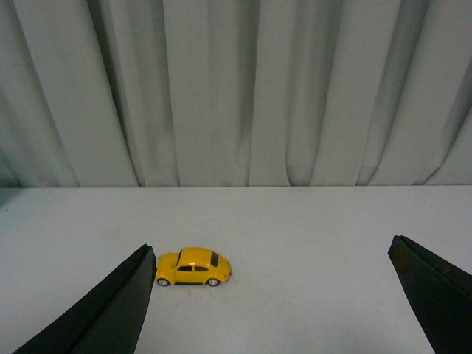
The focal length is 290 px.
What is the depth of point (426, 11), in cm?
41.0
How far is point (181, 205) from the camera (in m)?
0.58
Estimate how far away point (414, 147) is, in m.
0.52
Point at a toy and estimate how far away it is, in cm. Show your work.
Position in the image: (195, 265)
Edges: (193, 247), (193, 283)
Span in pixels = 283 - 247 = 36 px
Actual span ≈ 4.6 cm
Depth = focal length · actual span / span in pixels = 290 · 4.6 / 36 = 37.1 cm
